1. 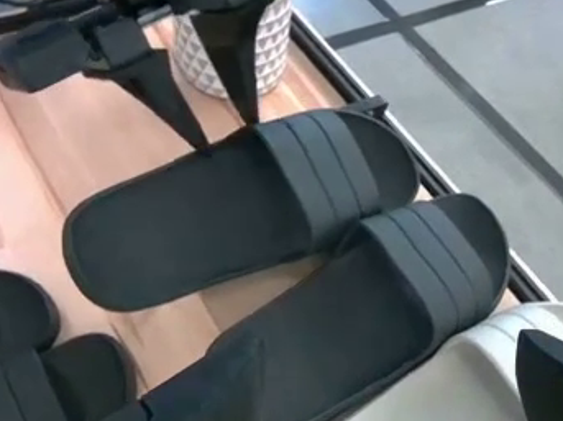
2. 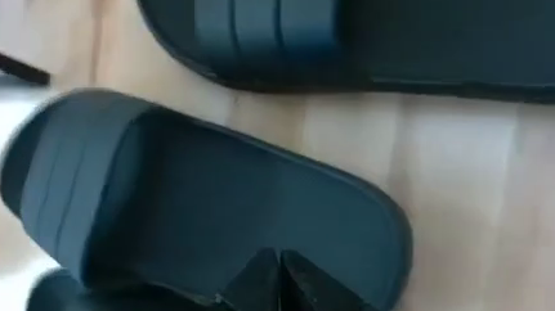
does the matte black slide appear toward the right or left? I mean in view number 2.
Left.
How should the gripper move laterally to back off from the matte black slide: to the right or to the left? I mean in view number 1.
Left.
